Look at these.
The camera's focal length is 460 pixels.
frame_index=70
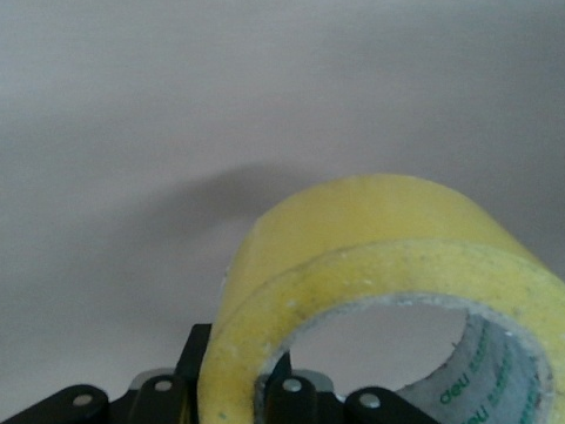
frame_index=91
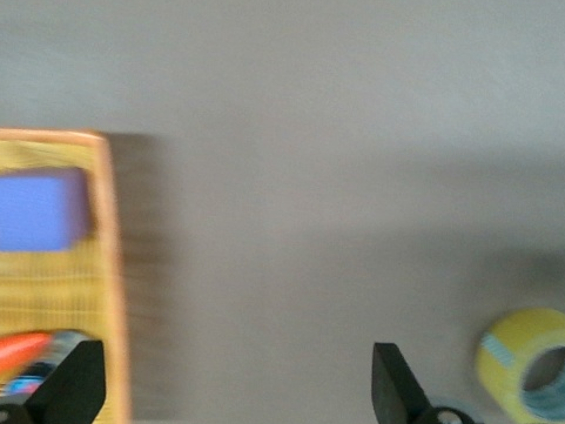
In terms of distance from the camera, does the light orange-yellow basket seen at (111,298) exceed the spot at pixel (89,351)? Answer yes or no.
Yes.
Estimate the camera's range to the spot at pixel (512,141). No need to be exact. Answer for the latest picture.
43 cm.
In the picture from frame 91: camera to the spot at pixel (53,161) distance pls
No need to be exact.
38 cm.
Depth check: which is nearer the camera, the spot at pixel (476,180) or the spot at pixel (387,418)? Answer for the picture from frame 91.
The spot at pixel (387,418).
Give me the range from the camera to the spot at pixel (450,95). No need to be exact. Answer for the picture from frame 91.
42 cm.
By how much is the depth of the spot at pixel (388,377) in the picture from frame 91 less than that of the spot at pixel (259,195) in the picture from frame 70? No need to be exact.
12 cm.
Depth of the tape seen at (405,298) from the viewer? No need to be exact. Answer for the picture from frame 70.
12 cm.
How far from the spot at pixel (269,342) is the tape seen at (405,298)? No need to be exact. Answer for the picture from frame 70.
4 cm.
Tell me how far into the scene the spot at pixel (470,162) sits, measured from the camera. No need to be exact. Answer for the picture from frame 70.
26 cm.
